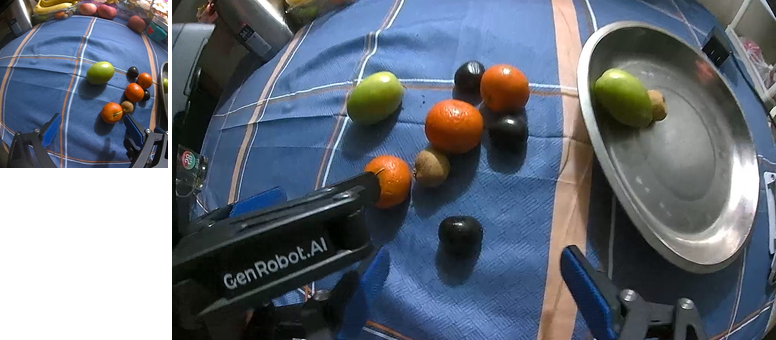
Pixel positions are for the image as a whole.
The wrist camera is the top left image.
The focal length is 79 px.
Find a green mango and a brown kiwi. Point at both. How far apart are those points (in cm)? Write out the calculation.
Green mango: pixel (100, 72), depth ~ 12.5 cm
Brown kiwi: pixel (127, 107), depth ~ 13.1 cm
Offset across the image ~ 7.7 cm
Depth offset = 13.1 - 12.5 = 0.6 cm
Straight-line distance = sqrt(offset across the image**2 + depth offset**2) = sqrt(7.7**2 + 0.6**2) = 7.7 cm
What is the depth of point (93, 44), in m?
0.172
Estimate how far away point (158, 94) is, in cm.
16.5
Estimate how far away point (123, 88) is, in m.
0.158
